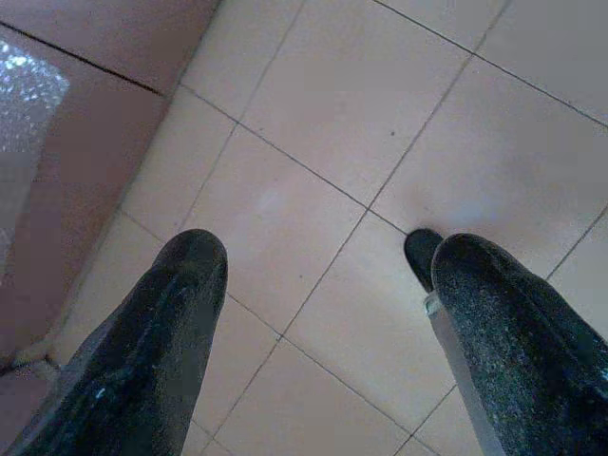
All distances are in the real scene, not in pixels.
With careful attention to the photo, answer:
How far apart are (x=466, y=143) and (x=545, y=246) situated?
0.21 metres

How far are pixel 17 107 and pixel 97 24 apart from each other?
0.16m

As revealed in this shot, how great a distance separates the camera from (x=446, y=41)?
1.986ft

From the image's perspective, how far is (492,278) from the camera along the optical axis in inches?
3.14

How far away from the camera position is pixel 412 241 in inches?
26.12

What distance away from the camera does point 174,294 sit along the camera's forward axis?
7.1 centimetres

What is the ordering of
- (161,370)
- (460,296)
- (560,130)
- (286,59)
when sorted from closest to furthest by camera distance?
(161,370), (460,296), (560,130), (286,59)

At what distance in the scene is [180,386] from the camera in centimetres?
7.1

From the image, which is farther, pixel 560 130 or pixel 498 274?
pixel 560 130

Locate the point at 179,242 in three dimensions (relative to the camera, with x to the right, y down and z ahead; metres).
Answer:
(-0.031, 0.003, 0.091)

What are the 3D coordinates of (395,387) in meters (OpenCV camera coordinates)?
(0.160, 0.287, 0.692)

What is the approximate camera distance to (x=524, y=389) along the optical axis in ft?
0.21

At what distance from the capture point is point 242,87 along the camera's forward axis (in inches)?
28.05

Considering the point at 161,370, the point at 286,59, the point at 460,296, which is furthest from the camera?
the point at 286,59

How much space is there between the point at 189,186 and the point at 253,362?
37.5cm

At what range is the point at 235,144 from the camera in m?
0.73

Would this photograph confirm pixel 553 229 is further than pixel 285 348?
No

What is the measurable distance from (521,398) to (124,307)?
72 millimetres

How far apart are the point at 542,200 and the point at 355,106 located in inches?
13.39

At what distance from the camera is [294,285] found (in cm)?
72.2

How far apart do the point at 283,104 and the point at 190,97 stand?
0.20 m

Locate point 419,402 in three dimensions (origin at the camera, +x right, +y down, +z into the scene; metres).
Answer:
(0.201, 0.311, 0.684)

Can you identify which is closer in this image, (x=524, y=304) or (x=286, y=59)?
(x=524, y=304)
